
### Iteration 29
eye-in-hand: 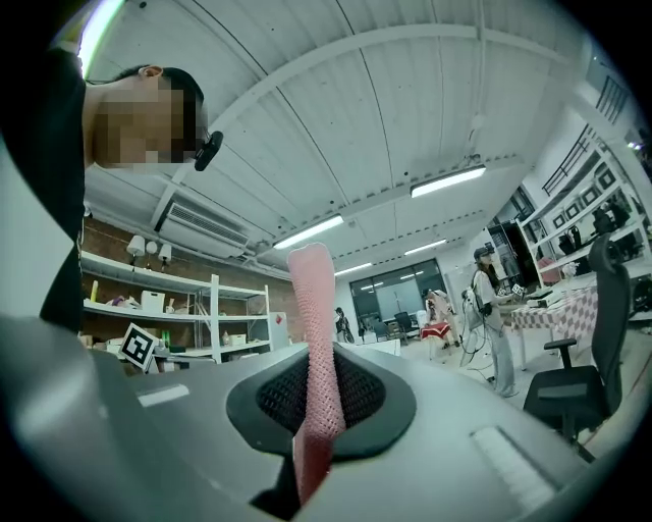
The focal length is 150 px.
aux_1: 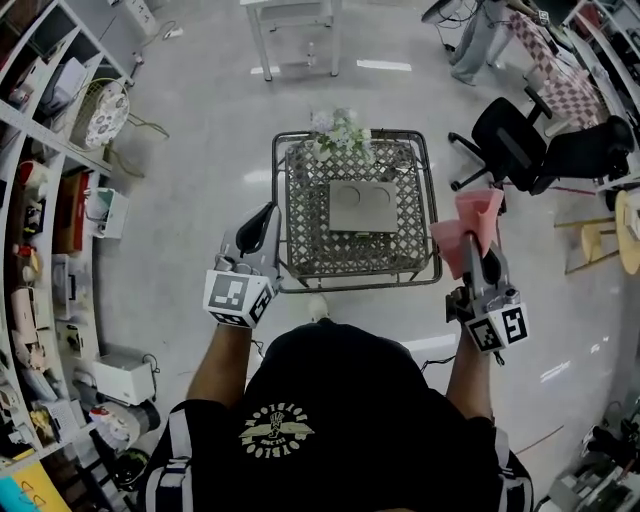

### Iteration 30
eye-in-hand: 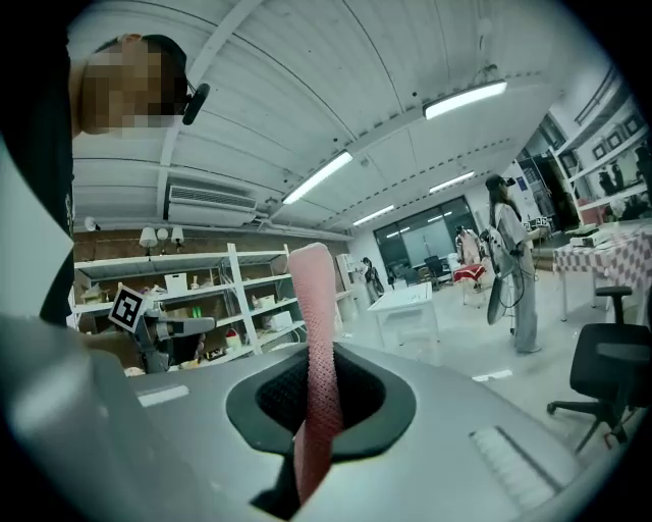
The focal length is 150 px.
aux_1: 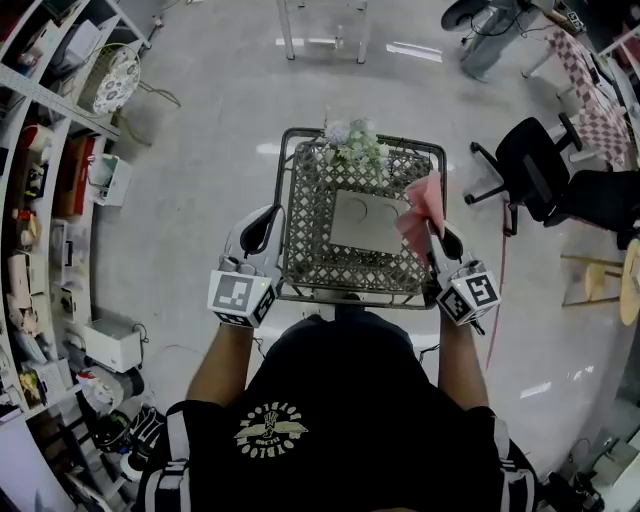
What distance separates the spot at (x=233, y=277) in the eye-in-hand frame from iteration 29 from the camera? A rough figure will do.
~9 feet
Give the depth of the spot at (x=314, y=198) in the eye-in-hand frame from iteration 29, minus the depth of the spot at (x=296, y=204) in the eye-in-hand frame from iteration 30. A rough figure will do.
-3 feet
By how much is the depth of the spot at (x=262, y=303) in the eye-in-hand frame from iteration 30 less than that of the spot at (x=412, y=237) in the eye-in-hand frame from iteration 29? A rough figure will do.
5 feet
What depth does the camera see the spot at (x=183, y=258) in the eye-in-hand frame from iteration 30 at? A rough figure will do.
~5 feet
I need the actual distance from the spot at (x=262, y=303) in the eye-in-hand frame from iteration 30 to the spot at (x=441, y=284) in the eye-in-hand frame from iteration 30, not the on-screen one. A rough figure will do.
~16 feet
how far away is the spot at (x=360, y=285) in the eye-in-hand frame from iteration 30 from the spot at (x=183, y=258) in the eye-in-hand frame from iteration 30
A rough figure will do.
~15 feet
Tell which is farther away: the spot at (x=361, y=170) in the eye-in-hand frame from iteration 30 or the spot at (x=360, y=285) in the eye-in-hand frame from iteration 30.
the spot at (x=360, y=285) in the eye-in-hand frame from iteration 30
